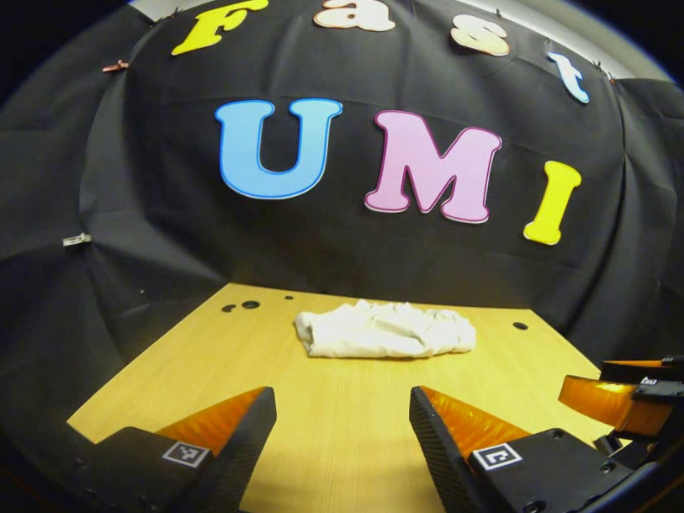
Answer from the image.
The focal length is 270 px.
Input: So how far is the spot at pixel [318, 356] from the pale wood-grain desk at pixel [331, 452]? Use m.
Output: 0.26 m
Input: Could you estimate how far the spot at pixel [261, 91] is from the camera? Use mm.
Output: 586 mm
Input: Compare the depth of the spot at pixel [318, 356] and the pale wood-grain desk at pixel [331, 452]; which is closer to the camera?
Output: The pale wood-grain desk at pixel [331, 452]
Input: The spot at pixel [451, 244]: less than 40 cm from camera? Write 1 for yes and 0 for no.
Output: 0
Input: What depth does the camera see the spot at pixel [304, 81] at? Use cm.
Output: 58 cm
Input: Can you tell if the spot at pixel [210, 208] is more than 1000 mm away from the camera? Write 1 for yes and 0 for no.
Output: 0
